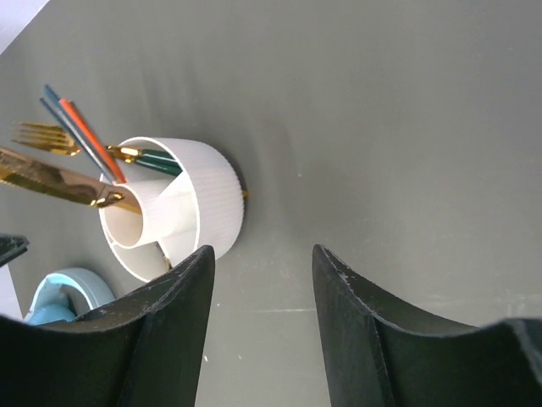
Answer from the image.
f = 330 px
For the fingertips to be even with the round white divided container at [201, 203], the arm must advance 4.6 in.
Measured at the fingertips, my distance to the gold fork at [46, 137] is 11.7 in.
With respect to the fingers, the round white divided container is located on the left.
